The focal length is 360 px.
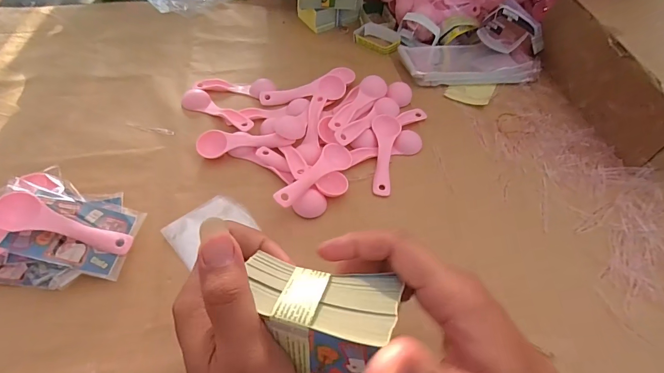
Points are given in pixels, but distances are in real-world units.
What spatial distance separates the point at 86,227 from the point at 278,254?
23.2cm

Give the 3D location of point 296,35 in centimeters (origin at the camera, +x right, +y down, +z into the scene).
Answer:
(-5.8, -25.0, 59.7)

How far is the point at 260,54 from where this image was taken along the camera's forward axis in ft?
1.814

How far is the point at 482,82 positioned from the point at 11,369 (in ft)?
1.985

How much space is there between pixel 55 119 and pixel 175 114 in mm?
146

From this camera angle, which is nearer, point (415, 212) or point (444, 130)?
point (415, 212)

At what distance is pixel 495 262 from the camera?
0.362 meters

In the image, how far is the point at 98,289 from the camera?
0.328 m

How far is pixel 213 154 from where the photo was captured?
41.8 cm

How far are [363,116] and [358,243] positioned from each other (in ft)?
0.892

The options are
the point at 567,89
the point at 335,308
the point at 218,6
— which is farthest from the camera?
the point at 218,6

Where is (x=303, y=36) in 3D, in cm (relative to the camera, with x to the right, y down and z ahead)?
(-4.7, -24.8, 59.7)

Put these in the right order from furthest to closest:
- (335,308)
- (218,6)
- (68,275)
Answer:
(218,6) > (68,275) > (335,308)

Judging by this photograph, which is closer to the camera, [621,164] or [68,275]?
[68,275]

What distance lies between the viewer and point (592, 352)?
31.2cm

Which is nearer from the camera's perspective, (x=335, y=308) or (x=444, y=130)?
(x=335, y=308)

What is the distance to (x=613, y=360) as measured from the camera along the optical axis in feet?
1.010

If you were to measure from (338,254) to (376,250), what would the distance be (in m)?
0.025

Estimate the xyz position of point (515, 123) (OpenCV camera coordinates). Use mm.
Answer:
(246, -84, 485)

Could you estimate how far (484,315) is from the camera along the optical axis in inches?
7.14

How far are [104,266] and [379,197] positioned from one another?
0.918ft

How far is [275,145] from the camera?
42.8 centimetres

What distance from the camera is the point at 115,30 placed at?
0.572 meters
